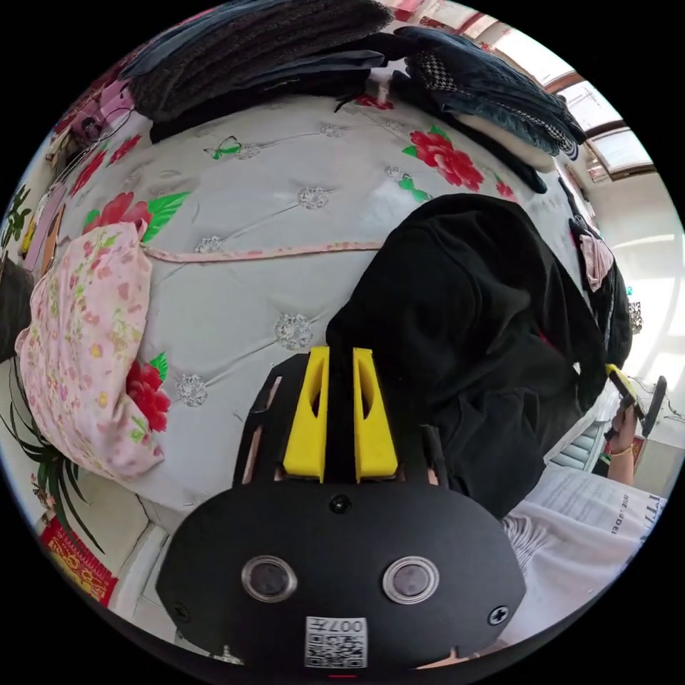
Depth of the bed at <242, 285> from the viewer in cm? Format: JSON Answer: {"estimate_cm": 20.6}
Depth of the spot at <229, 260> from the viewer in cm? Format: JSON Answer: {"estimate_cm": 20.0}
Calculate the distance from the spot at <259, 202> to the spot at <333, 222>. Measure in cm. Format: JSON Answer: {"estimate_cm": 10.1}
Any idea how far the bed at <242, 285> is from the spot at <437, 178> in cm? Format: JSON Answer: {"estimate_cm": 36.5}
